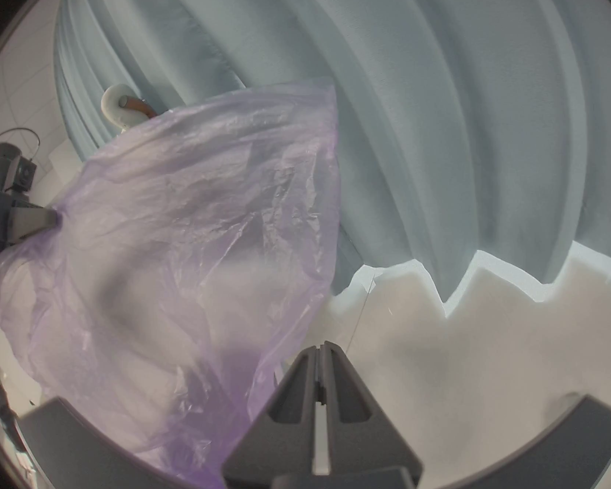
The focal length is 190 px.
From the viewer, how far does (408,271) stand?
0.399m

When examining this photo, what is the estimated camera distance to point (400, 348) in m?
0.295

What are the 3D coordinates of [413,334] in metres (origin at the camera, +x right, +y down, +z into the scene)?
(0.198, 0.167, 0.297)

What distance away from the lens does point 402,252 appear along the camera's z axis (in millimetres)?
365

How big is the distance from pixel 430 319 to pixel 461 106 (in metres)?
0.342

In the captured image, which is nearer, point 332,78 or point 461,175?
point 461,175

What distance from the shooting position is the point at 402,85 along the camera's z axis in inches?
4.85

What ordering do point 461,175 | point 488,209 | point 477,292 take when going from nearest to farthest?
point 461,175 < point 488,209 < point 477,292

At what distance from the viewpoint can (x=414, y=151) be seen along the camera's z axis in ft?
0.506

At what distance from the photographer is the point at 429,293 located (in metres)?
0.330

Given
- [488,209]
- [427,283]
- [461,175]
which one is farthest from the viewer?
[427,283]

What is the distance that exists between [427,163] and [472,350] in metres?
0.294

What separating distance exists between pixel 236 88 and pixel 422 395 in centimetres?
56.5

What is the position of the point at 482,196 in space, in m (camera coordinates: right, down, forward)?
(0.267, -0.077, 0.215)

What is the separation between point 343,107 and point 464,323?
0.401 metres

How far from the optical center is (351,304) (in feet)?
1.444

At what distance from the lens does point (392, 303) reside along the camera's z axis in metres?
0.371

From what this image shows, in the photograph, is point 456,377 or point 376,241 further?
point 376,241

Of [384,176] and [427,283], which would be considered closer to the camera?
[384,176]

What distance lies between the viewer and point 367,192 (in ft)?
1.000

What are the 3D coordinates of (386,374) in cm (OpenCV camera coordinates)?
(14.0, 22.9, 27.6)

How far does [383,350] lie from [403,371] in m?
0.057

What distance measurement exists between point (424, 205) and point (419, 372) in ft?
0.883
